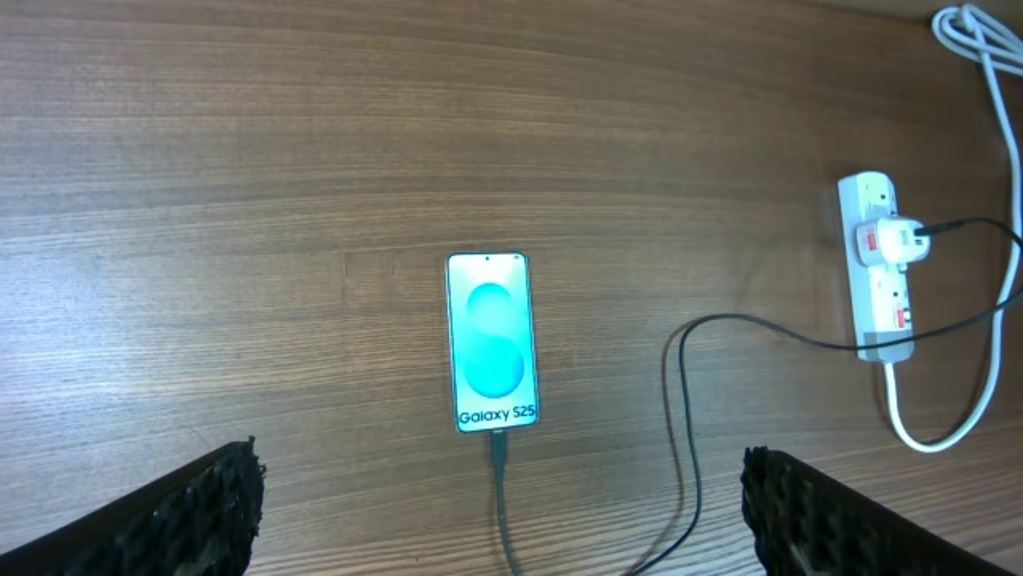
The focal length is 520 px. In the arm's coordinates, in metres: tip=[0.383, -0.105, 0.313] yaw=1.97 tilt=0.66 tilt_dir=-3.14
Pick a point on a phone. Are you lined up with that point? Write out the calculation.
Phone: pixel (488, 277)
Going straight down, the gripper lands at: (388, 390)
Error right in the image ≈ 0.077 m
Error up in the image ≈ 0.093 m
Image right, in the arm's axes = (cos(yaw), sin(yaw)) = (cos(1.97), sin(1.97)) = (-0.389, 0.921)
Image up, in the arm's axes = (-sin(yaw), cos(yaw)) = (-0.921, -0.389)
Move = error right × image right + error up × image up = 0.077 × (-0.389, 0.921) + 0.093 × (-0.921, -0.389) = (-0.116, 0.035) m
Target = tip + move = (0.383, -0.105) + (-0.116, 0.035) = (0.267, -0.070) m
Distance to move = √((-0.116)² + 0.035²) = 0.121 m
Lined up (within 0.02 m)? 0.121 ≥ 0.02, so no
